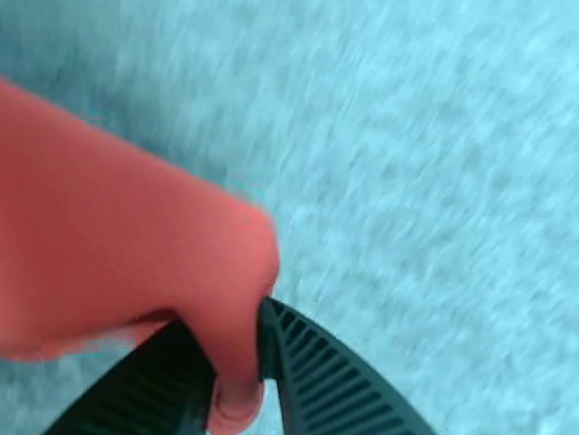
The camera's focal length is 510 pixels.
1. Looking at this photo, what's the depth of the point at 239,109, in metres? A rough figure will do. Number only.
0.19
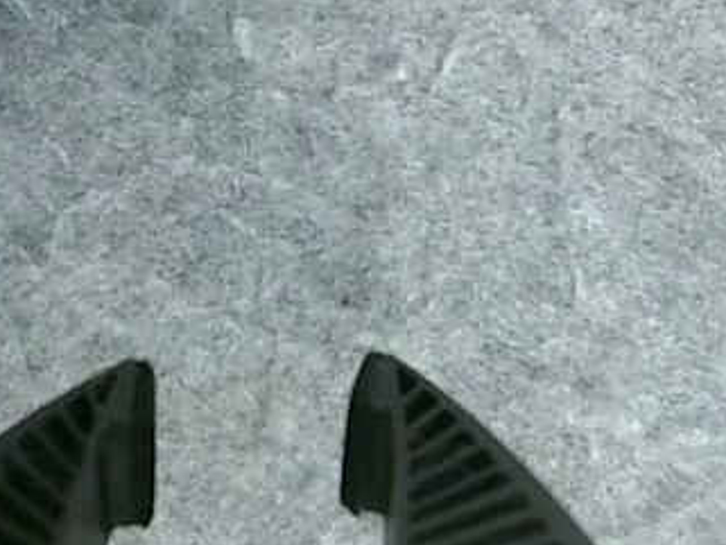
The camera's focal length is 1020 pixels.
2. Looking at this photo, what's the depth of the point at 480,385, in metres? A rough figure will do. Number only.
0.24
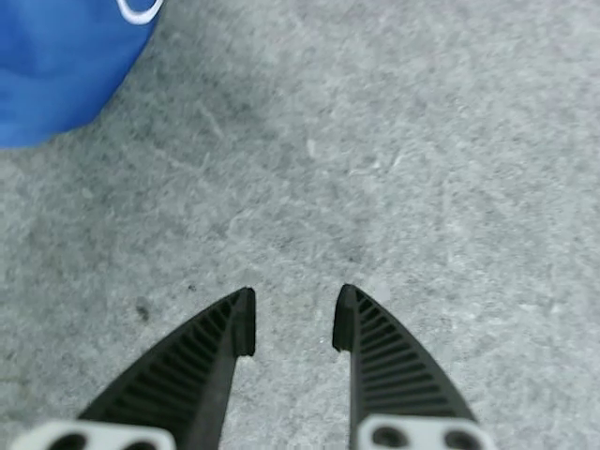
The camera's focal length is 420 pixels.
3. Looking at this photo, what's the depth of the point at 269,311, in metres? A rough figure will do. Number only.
0.22
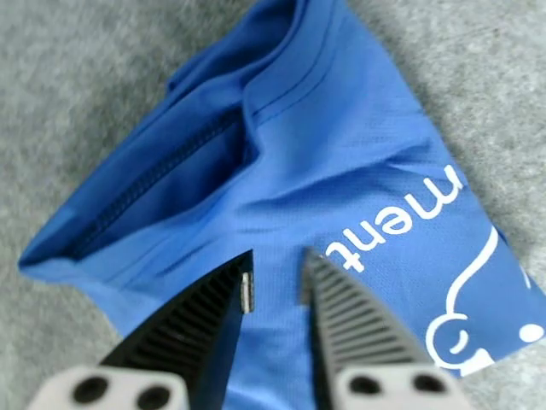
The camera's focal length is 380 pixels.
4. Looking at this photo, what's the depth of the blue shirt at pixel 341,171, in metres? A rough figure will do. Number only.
0.15
